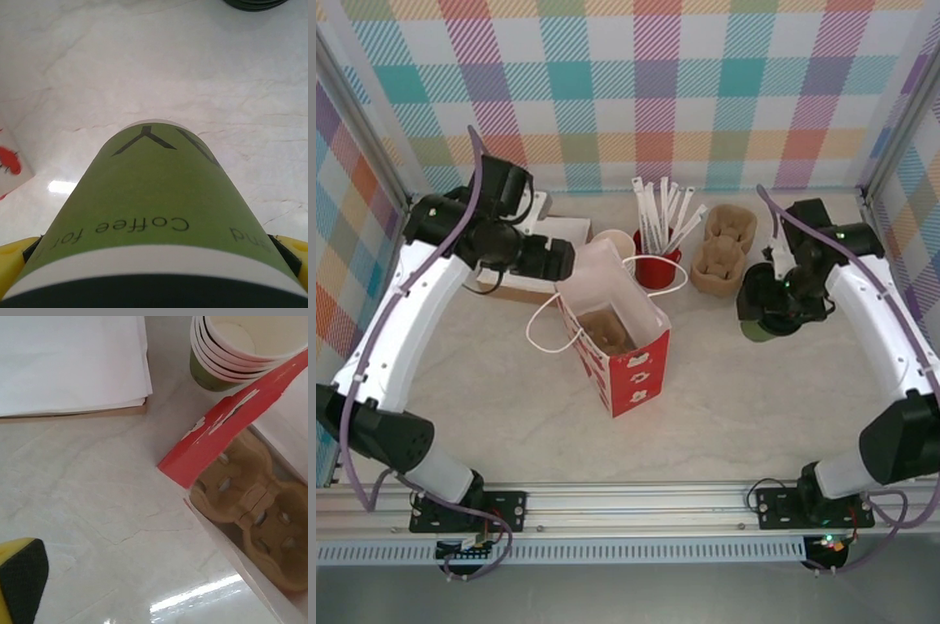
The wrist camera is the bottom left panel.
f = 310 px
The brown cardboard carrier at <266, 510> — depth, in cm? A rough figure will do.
37 cm
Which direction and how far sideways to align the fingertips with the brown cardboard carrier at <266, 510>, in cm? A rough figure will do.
Right 10 cm
